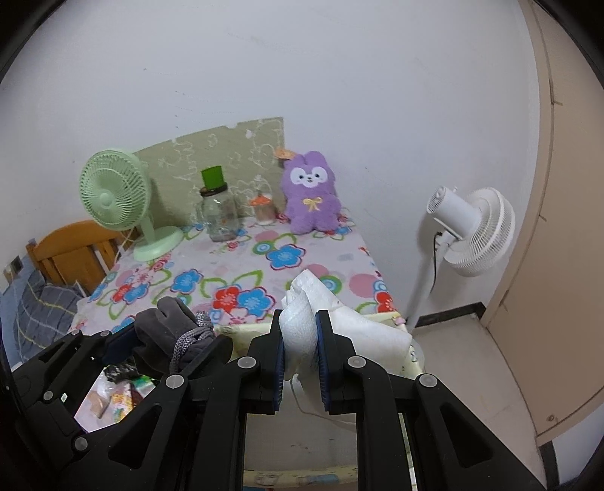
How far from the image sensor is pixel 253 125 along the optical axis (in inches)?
21.37

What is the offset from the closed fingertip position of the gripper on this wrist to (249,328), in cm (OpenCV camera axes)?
(-5.2, 3.3, 9.2)

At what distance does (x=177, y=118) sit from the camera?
1.640ft

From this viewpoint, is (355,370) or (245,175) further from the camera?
(245,175)

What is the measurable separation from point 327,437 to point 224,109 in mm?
709

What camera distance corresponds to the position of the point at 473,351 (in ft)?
3.01

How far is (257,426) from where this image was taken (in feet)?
0.69

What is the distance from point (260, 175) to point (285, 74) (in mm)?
299

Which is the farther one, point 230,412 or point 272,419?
point 272,419

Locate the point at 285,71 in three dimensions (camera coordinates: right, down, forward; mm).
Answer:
(-38, -485, 458)

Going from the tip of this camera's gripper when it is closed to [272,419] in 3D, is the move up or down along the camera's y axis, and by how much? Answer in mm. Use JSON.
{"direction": "down", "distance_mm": 145}

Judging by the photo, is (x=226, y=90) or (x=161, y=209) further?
(x=161, y=209)

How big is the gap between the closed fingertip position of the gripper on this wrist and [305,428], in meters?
0.17

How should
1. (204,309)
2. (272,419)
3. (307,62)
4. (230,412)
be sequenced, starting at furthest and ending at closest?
(307,62)
(204,309)
(272,419)
(230,412)

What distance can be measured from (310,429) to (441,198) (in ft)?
1.99

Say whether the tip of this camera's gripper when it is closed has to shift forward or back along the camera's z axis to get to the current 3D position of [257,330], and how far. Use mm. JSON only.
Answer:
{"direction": "forward", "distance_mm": 82}

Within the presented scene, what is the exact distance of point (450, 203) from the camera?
514 mm

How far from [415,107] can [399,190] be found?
0.28m

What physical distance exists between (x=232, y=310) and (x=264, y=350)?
1.014ft

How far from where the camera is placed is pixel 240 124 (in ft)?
1.76

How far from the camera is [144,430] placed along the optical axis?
0.04 m

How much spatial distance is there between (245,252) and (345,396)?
0.48 meters

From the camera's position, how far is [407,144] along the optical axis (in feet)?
1.90

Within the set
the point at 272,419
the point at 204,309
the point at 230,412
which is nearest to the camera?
the point at 230,412

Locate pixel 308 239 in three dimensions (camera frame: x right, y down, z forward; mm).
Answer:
(20, -45, 544)

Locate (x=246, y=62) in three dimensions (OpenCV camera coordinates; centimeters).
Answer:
(-14.0, -51.1, 43.4)

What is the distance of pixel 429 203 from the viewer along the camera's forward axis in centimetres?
60.4
